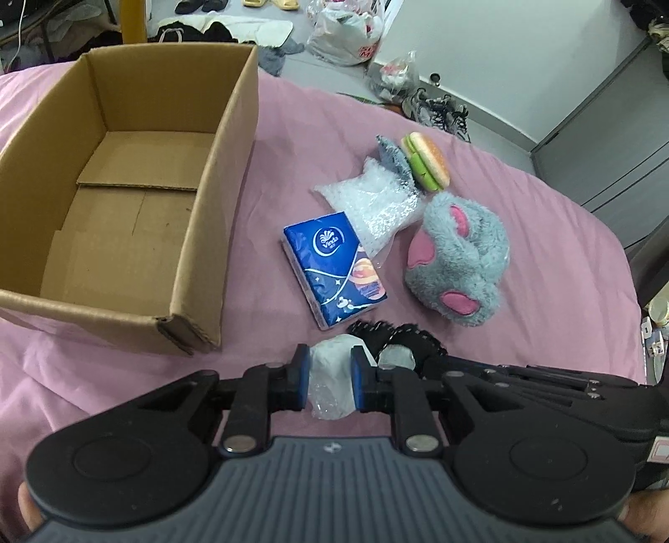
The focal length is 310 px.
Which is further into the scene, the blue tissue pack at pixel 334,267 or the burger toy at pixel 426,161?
burger toy

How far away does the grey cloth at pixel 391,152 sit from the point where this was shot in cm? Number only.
23.7

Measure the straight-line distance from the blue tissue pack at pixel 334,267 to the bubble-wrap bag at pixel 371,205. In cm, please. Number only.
6.5

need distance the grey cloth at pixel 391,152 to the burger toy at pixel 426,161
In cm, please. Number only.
3.2

